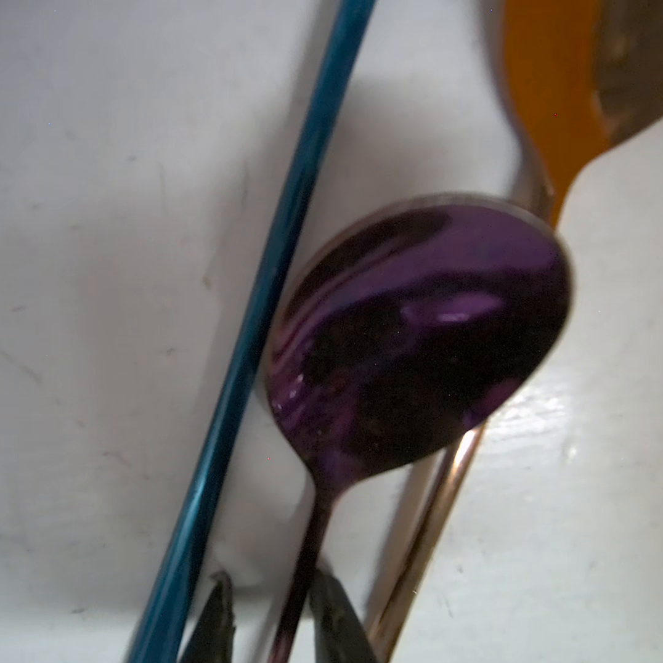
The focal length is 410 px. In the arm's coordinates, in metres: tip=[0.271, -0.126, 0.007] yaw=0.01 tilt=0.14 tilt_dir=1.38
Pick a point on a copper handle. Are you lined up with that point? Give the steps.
Copper handle: at (426, 532)
Where the gripper would land: (273, 597)
Error right in the image ≈ 0.032 m
Error up in the image ≈ 0.019 m
Image right, in the arm's axes = (cos(yaw), sin(yaw)) = (cos(0.01), sin(0.01)) = (1.000, 0.010)
Image up, in the arm's axes = (-sin(yaw), cos(yaw)) = (-0.010, 1.000)
Move = error right * image right + error up * image up = 0.032 * (1.000, 0.010) + 0.019 * (-0.010, 1.000) = (0.032, 0.019) m
New position = tip + move = (0.271, -0.126) + (0.032, 0.019) = (0.303, -0.107) m
Distance to move = sqrt(0.032^2 + 0.019^2) = 0.037 m
Lined up (within 0.02 m)? 0.037 >= 0.02, so no
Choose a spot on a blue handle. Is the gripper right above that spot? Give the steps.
Blue handle: at (246, 360)
Where the gripper would land: (273, 597)
Error right in the image ≈ -0.004 m
Error up in the image ≈ 0.054 m
Image right, in the arm's axes = (cos(yaw), sin(yaw)) = (cos(0.01), sin(0.01)) = (1.000, 0.010)
Image up, in the arm's axes = (-sin(yaw), cos(yaw)) = (-0.010, 1.000)
Move = error right * image right + error up * image up = -0.004 * (1.000, 0.010) + 0.054 * (-0.010, 1.000) = (-0.005, 0.054) m
New position = tip + move = (0.271, -0.126) + (-0.005, 0.054) = (0.266, -0.072) m
Distance to move = sqrt((-0.005)^2 + 0.054^2) = 0.054 m
Lined up (within 0.02 m)? 0.054 >= 0.02, so no
